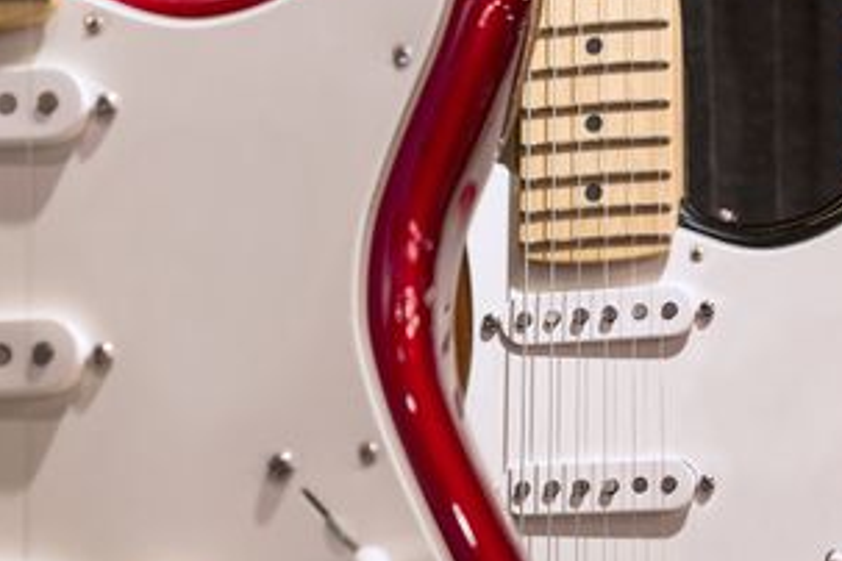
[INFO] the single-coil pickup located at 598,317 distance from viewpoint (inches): 44.0
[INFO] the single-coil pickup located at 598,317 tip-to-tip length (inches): 3.2
